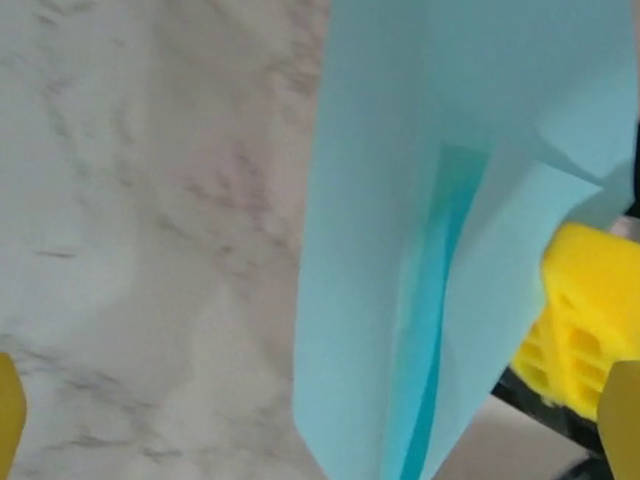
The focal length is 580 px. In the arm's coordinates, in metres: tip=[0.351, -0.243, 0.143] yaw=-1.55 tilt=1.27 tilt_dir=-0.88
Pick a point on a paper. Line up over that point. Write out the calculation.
Paper: at (476, 114)
Where the gripper would land: left of the image
Offset right in the image ≈ 0.045 m
Offset up in the image ≈ 0.056 m
Image right, in the arm's axes = (cos(yaw), sin(yaw)) = (cos(-1.55), sin(-1.55)) = (0.021, -1.000)
Image up, in the arm's axes = (-sin(yaw), cos(yaw)) = (1.000, 0.021)
Move = offset right · image right + offset up · image up = 0.045 · (0.021, -1.000) + 0.056 · (1.000, 0.021) = (0.057, -0.044) m
Goal = tip + move = (0.351, -0.243) + (0.057, -0.044) = (0.408, -0.287) m
Length of the move = √(0.057² + (-0.044)²) = 0.072 m
Lined up to begin with (within 0.02 m)? 0.072 ≥ 0.02, so no
